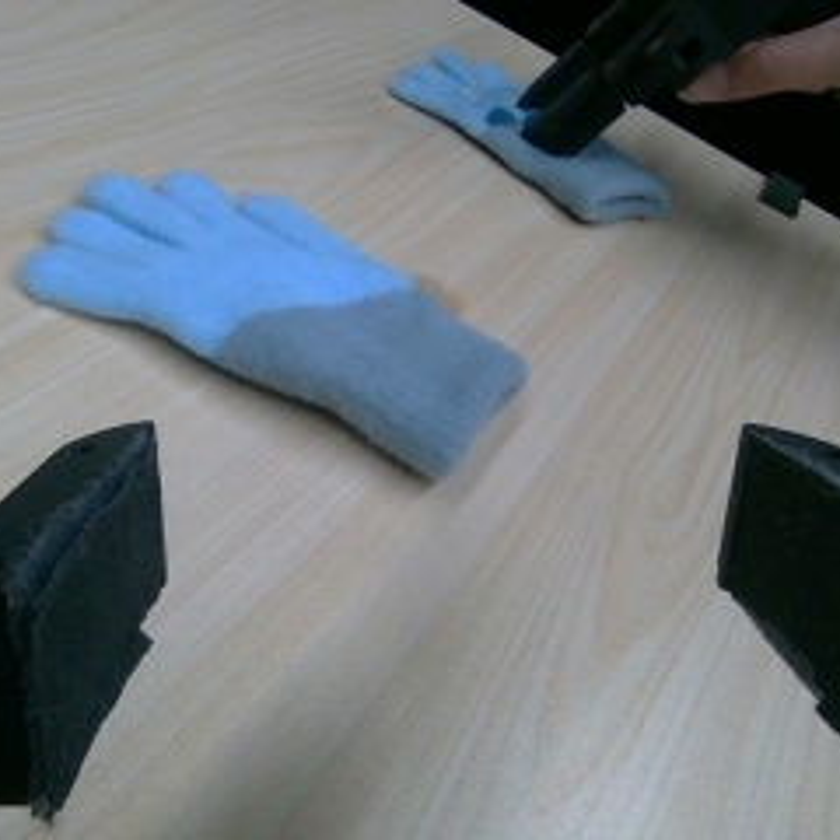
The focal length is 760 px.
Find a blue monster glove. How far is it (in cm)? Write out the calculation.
Location: (204, 267)
Opposite edges: (75, 211), (502, 405)
Size in pixels = sqrt((502 - 75)^2 + (405 - 211)^2) = 469 px
Physical size ≈ 12.9 cm
Distance from the camera = focal length * physical size / size in pixels = 760 * 12.9 / 469 = 20.9 cm
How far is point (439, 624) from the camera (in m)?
0.167
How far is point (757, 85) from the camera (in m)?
0.292
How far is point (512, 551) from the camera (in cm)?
18.7
